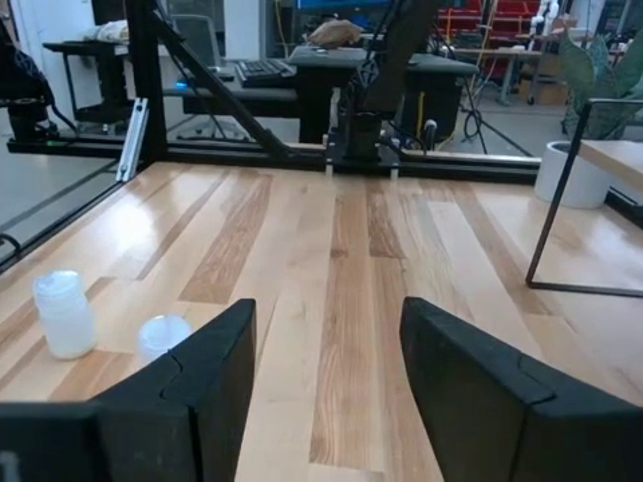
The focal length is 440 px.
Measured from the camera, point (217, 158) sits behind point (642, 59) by 16.0 cm.
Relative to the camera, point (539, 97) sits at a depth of 425.4 cm.
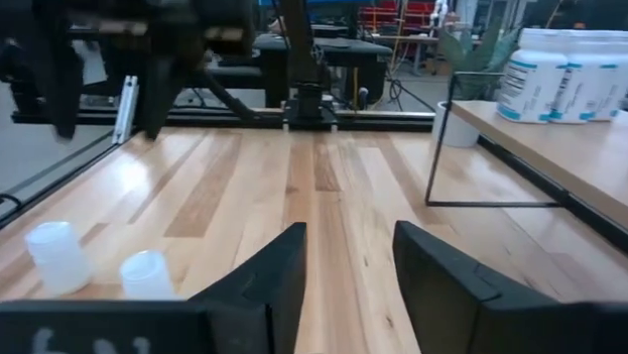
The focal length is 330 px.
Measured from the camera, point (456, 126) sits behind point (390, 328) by 40.6 cm.
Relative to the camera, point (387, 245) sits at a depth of 37.5 cm.
